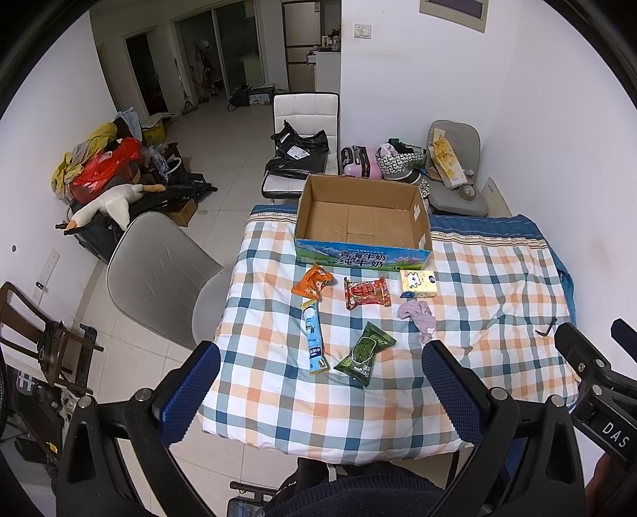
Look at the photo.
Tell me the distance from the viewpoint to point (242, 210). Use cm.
176.1

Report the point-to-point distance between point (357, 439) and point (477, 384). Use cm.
43.6

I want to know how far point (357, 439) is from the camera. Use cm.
39.7

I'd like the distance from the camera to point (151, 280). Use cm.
66.0

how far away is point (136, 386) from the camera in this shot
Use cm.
103.7

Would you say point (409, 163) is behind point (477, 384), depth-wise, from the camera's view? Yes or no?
Yes

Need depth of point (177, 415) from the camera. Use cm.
6.8

